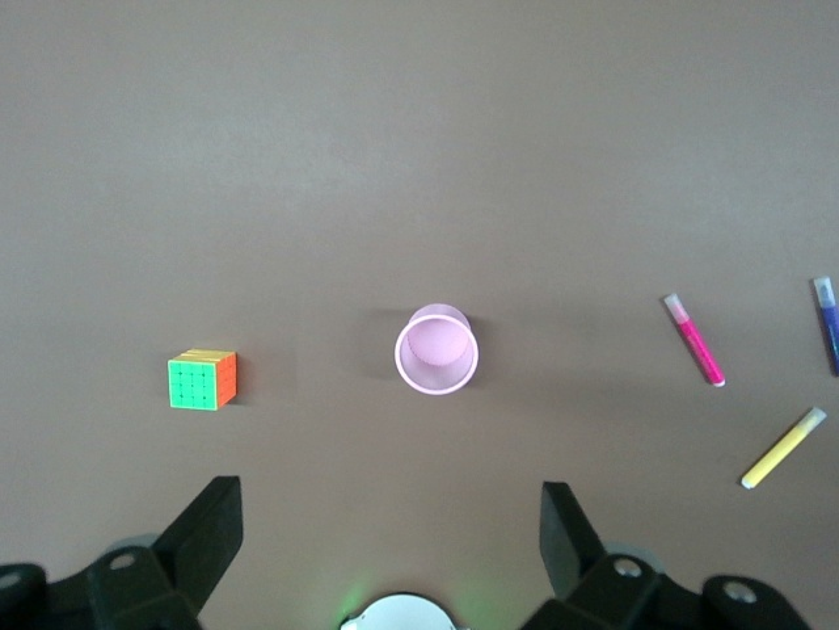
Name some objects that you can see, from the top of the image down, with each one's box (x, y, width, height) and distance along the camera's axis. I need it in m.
1. pink marker: [663, 294, 63, 93]; 0.615 m
2. purple cup: [395, 303, 83, 92]; 0.637 m
3. puzzle cube: [168, 349, 68, 62]; 0.615 m
4. yellow marker: [741, 407, 86, 83]; 0.625 m

